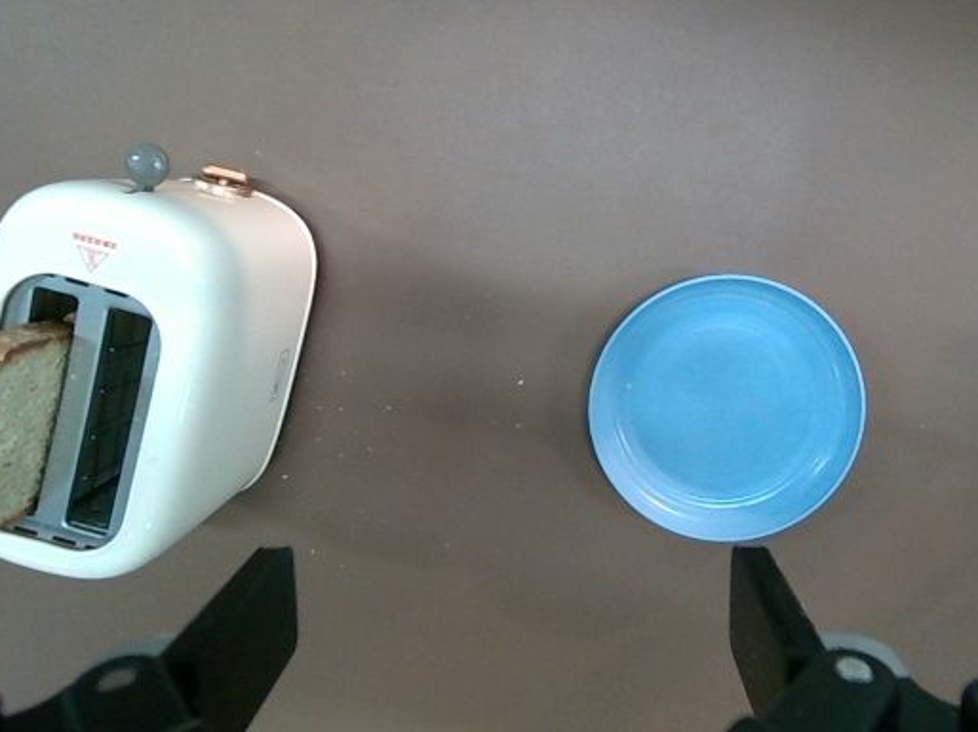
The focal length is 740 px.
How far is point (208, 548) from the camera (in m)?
0.580
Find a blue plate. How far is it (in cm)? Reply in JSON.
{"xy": [727, 390], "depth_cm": 55.2}
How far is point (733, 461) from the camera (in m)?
0.558
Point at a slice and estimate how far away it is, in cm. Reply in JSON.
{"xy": [4, 385], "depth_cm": 36.4}
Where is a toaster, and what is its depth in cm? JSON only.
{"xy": [181, 280], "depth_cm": 39.0}
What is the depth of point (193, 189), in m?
0.471
